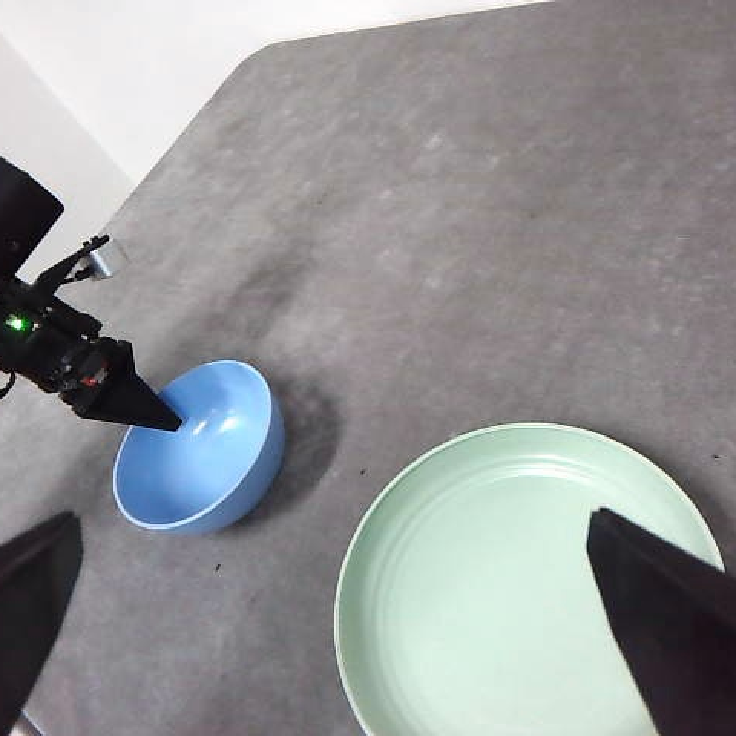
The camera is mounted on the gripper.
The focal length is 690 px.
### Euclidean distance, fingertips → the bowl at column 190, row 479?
Something like 416 mm.

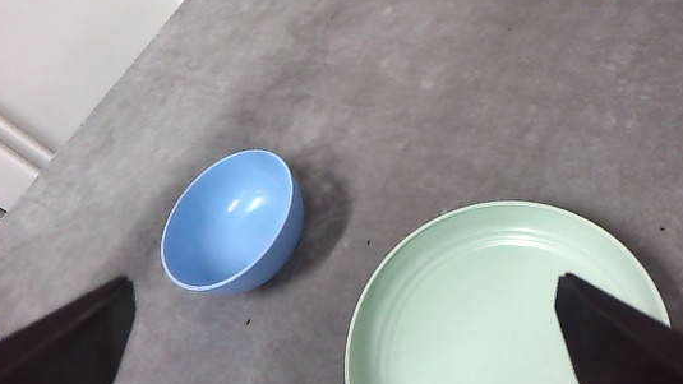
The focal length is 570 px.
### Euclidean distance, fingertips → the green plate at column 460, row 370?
Something like 283 mm.

